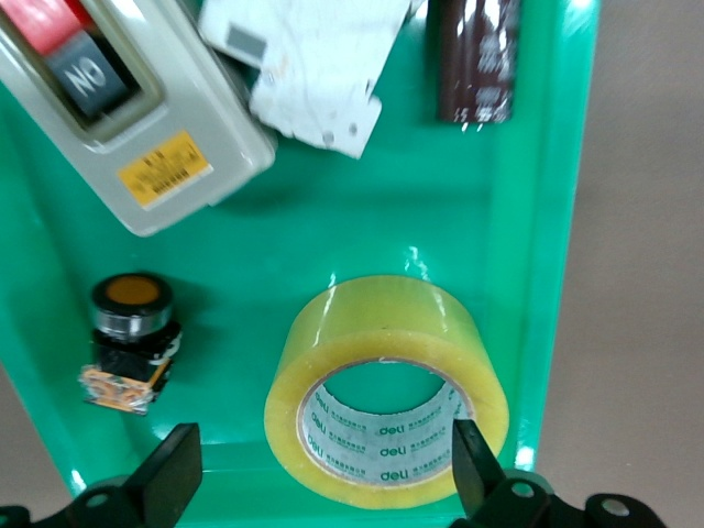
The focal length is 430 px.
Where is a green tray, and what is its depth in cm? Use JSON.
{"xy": [480, 228], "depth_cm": 20.1}
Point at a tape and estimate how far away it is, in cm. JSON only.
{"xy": [363, 459], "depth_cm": 22.5}
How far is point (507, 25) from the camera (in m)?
0.145
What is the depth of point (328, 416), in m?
0.233
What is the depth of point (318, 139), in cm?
15.0
